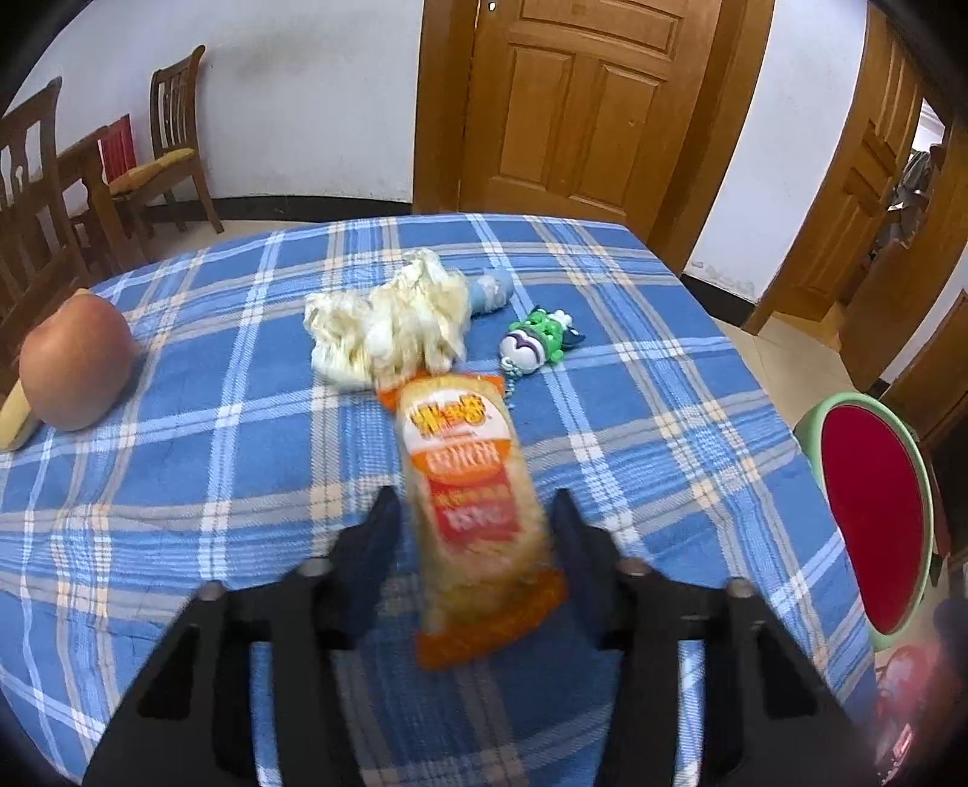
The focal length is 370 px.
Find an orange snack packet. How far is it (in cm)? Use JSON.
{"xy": [492, 586], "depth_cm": 9.6}
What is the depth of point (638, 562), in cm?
7.7
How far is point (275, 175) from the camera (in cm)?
115.1
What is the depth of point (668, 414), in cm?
16.4
